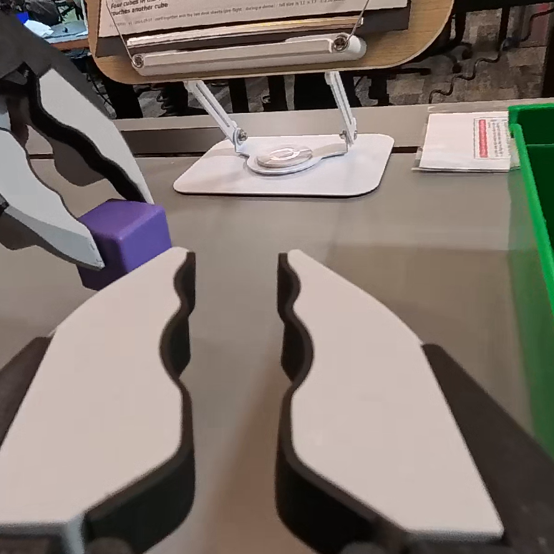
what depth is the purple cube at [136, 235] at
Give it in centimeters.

26.3 cm

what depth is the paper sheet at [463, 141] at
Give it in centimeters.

57.2 cm

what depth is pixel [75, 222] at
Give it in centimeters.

24.9 cm

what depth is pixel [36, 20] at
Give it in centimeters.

220.6 cm

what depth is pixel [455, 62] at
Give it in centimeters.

357.4 cm

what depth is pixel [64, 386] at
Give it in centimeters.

8.1 cm

